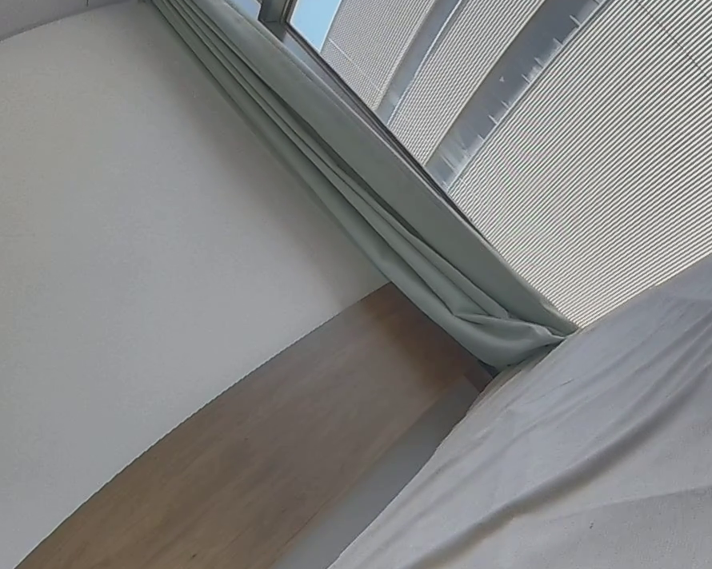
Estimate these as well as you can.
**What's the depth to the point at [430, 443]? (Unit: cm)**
In this image, the depth of the point at [430, 443] is roughly 111.7 cm.

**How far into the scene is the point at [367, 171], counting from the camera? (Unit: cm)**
In camera coordinates, the point at [367, 171] has a depth of 126.9 cm.

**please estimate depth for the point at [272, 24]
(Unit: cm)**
Relative to the camera, the point at [272, 24] sits at a depth of 159.5 cm.

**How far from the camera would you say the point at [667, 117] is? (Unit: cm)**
Measured from the camera, the point at [667, 117] is 71.5 cm away.

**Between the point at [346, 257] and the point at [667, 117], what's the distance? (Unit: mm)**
Going straight from the point at [346, 257] to the point at [667, 117] covers 1022 mm.

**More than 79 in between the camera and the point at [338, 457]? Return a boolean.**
False

